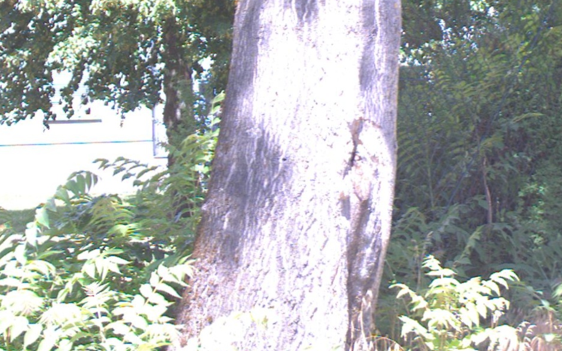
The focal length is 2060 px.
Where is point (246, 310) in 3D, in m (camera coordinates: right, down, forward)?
(-0.10, 0.39, 6.07)

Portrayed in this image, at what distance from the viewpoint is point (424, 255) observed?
7.67 metres

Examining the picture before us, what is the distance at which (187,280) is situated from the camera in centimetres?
625

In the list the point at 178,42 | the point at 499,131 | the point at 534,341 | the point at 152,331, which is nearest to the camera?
the point at 152,331

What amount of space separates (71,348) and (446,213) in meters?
2.99

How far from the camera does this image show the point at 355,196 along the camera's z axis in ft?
19.8

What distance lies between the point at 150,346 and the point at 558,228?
10.5ft

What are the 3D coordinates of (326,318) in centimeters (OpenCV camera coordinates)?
(13, 41, 603)

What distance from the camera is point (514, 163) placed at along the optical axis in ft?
28.4

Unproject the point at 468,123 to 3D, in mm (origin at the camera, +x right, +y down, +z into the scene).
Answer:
(774, -212, 8509)

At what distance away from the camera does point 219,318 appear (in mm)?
6143

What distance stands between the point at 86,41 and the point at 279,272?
16070mm

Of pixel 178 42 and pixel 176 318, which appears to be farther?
pixel 178 42

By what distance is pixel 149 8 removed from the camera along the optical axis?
20.9m

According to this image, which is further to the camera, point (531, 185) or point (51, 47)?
point (51, 47)

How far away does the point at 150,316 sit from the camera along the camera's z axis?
19.2ft

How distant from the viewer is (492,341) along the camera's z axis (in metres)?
6.85

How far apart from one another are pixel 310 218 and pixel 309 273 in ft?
0.53

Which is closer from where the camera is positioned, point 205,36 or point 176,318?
point 176,318

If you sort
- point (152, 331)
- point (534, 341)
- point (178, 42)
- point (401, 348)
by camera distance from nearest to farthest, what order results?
point (152, 331) < point (534, 341) < point (401, 348) < point (178, 42)

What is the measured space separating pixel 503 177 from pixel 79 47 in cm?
1380

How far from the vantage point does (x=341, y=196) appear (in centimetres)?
602

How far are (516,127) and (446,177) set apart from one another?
17.5 inches
